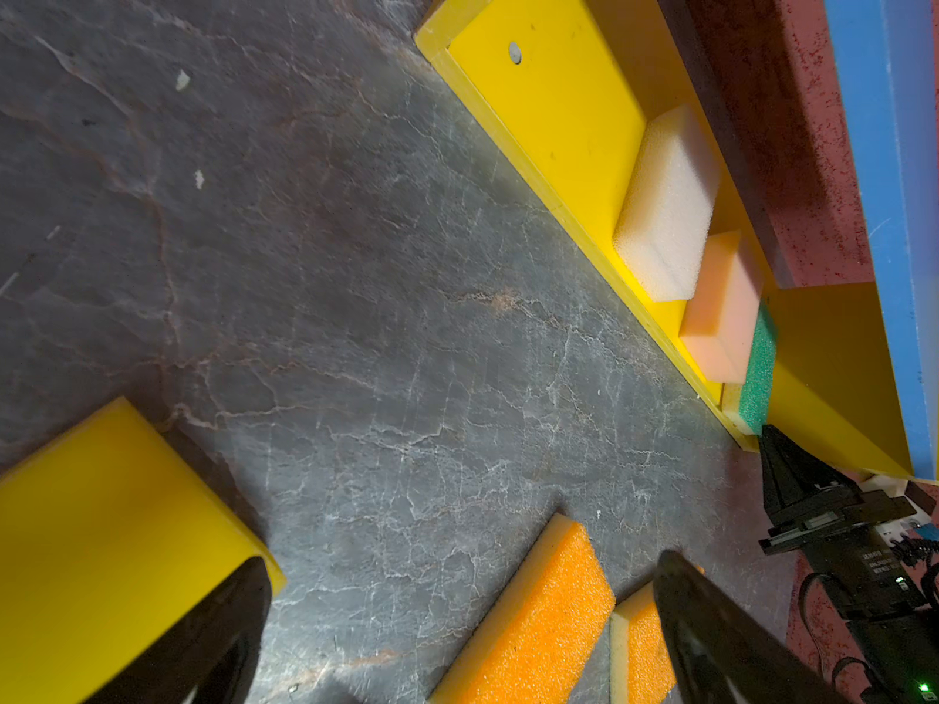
Q1. If the gripper moved right, as seen from its wrist camera, would that carry it toward the green-topped rectangular foam sponge at [746, 397]?
A1. Yes

Q2. If the robot visits the orange sponge at [523, 658] first and then the green-topped rectangular foam sponge at [746, 397], which way does it travel between them, left or right?
A2. Right

Q3. If the orange sponge at [523, 658] were moved to exactly where the green-topped rectangular foam sponge at [746, 397] is, would it look bigger in the photo?
A3. No

Q4. Rejecting the object shown lower in the frame, which of the green-topped rectangular foam sponge at [746, 397] or the orange sponge at [523, 658] would be chosen?
A4. The green-topped rectangular foam sponge

Q5. Leaving out the nearer of the orange sponge at [523, 658] and the green-topped rectangular foam sponge at [746, 397] to the camera, is the green-topped rectangular foam sponge at [746, 397] the one left?
A5. Yes

